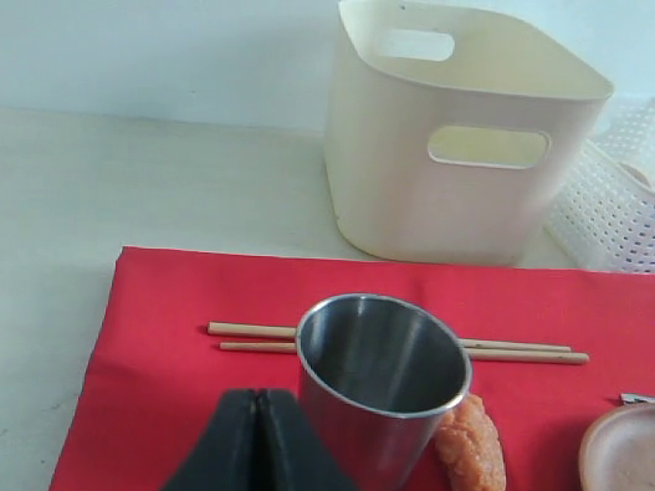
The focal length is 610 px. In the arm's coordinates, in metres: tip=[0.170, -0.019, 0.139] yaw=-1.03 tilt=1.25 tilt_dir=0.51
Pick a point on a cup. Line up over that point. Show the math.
Cup: pixel (382, 374)
Where the gripper would land: below the picture
Gap right in the picture ≈ 0.076 m
Gap up in the picture ≈ 0.140 m
Picture right, in the arm's axes = (cos(yaw), sin(yaw)) = (cos(-1.03), sin(-1.03)) = (0.515, -0.857)
Picture up, in the arm's axes = (-sin(yaw), cos(yaw)) = (0.857, 0.515)
Move = gap right × picture right + gap up × picture up = 0.076 × (0.515, -0.857) + 0.140 × (0.857, 0.515) = (0.159, 0.007) m
New position = tip + move = (0.170, -0.019) + (0.159, 0.007) = (0.329, -0.012) m
Distance to move = √(0.159² + 0.007²) = 0.159 m
Already lined up (within 0.02 m)? 0.159 ≥ 0.02, so no
